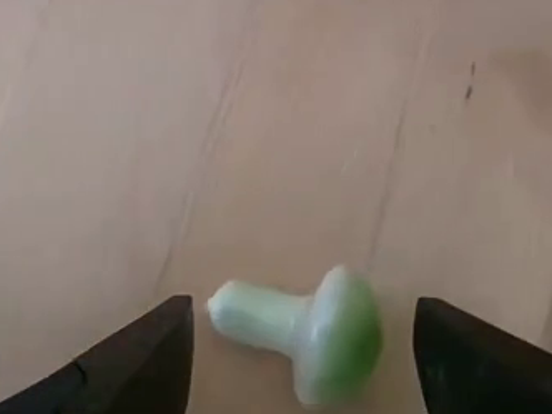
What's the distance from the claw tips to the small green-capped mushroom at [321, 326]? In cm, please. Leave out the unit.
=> 0.7
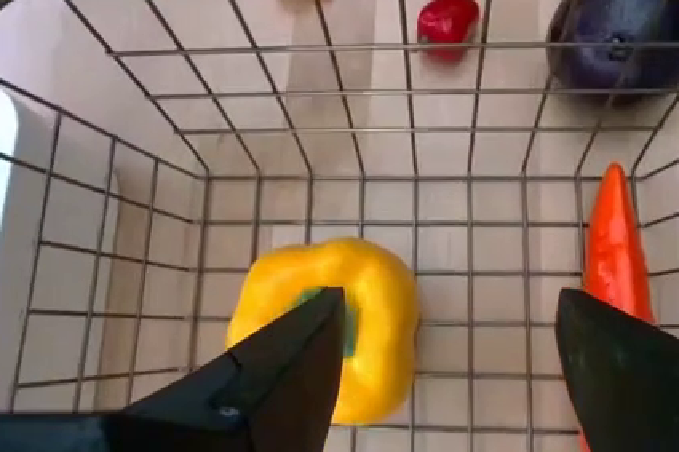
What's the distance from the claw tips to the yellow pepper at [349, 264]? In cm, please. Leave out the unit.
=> 9.5
